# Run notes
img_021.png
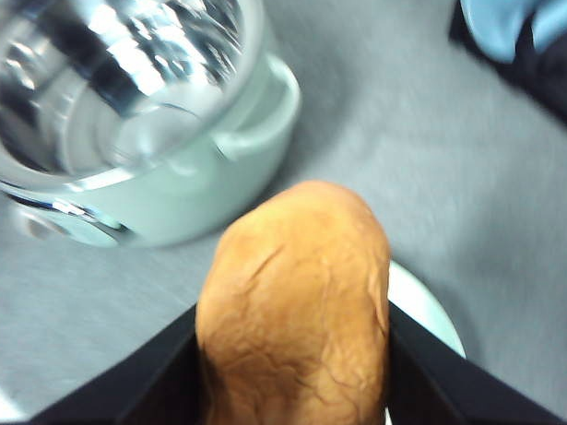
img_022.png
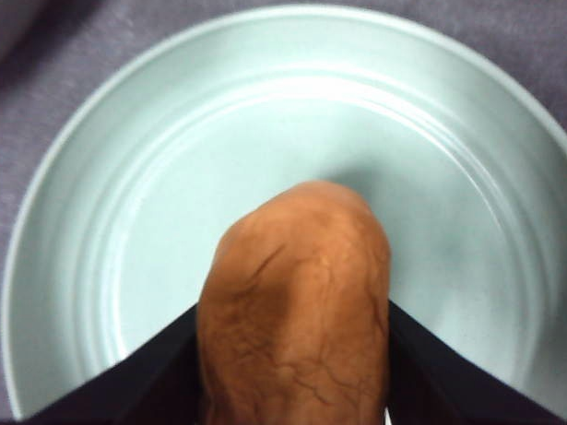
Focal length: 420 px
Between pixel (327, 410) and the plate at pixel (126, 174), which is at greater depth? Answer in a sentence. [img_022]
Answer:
Of pixel (327, 410) and the plate at pixel (126, 174), the one with the larger depth is the plate at pixel (126, 174).
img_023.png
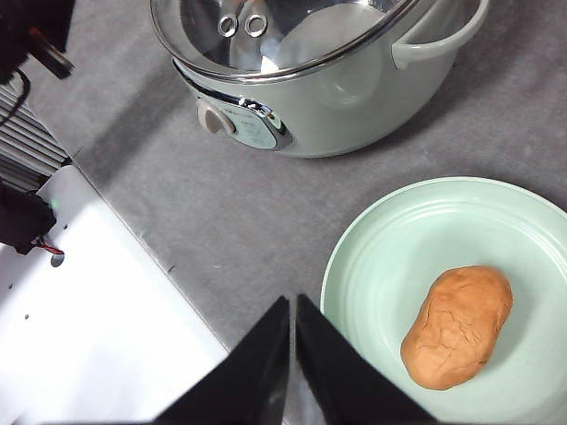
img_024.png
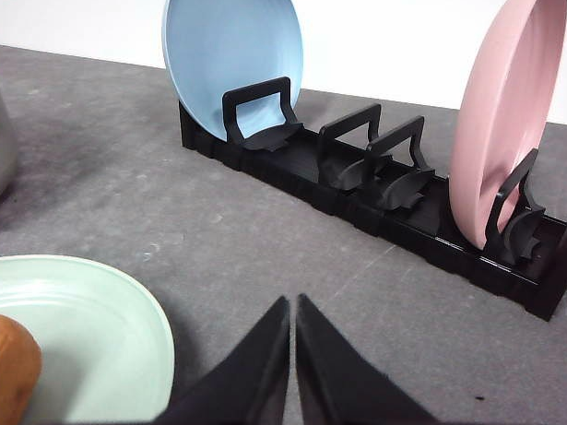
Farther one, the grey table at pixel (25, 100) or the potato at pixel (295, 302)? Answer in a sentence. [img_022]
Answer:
For the grey table at pixel (25, 100) versus the potato at pixel (295, 302), the deeper object is the grey table.
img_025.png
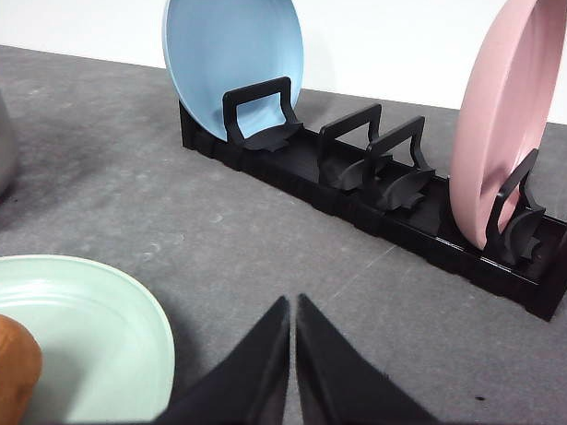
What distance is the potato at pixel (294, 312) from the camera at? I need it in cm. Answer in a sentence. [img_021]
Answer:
In camera coordinates, the potato at pixel (294, 312) has a depth of 9.3 cm.
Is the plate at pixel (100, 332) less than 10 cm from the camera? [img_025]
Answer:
No.
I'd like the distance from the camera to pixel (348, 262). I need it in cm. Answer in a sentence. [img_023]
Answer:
Pixel (348, 262) sits 34.5 cm from the camera.
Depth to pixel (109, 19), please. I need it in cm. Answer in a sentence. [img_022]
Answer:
Seen from the camera, pixel (109, 19) lies at a depth of 18.6 cm.
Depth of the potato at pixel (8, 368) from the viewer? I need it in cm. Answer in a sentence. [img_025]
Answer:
Seen from the camera, the potato at pixel (8, 368) lies at a depth of 18.9 cm.
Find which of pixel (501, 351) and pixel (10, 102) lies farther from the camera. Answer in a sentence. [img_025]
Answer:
Of the pair pixel (501, 351) and pixel (10, 102), the one farther out is pixel (10, 102).
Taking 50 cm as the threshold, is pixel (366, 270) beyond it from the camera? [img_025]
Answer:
No.
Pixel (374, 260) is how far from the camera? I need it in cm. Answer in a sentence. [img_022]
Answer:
The depth of pixel (374, 260) is 10.0 cm.
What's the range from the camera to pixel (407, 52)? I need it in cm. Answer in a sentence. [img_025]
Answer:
Relative to the camera, pixel (407, 52) sits at a depth of 64.5 cm.
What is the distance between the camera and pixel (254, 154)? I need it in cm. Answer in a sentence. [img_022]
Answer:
The depth of pixel (254, 154) is 15.9 cm.
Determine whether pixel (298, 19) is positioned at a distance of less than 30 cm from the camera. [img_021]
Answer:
No.
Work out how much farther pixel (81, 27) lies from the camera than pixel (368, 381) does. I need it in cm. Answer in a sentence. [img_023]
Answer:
From the viewpoint, pixel (81, 27) is farther than pixel (368, 381) by approximately 53.5 cm.
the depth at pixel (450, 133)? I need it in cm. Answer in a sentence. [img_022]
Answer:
From the lens, pixel (450, 133) is about 13.9 cm away.
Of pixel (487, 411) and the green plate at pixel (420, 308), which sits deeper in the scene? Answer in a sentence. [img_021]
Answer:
Between pixel (487, 411) and the green plate at pixel (420, 308), the more distant from the lens is the green plate at pixel (420, 308).
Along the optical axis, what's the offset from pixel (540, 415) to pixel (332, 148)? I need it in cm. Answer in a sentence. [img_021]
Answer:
The depth of pixel (332, 148) exceeds that of pixel (540, 415) by 32.1 cm.
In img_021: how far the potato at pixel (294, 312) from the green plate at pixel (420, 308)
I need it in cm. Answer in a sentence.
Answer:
Measured point to point, the potato at pixel (294, 312) and the green plate at pixel (420, 308) are 23.9 cm apart.
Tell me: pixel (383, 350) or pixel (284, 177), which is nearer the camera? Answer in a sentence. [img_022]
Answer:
Of pixel (383, 350) and pixel (284, 177), the lower depth value goes to pixel (383, 350).
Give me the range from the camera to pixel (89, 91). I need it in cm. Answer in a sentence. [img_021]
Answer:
Seen from the camera, pixel (89, 91) lies at a depth of 40.9 cm.
